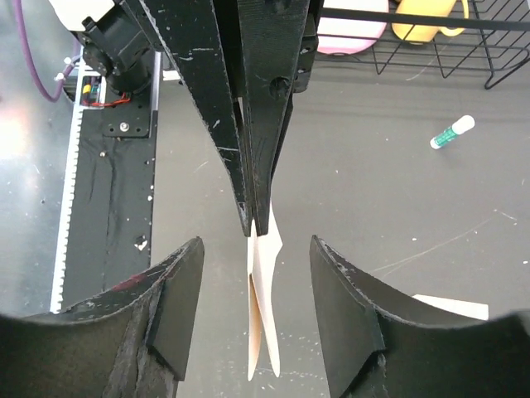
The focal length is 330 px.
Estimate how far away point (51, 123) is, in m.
0.494
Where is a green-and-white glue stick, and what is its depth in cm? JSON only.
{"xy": [464, 123], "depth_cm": 46.9}
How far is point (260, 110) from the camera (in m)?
0.127
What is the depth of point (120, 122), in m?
0.498
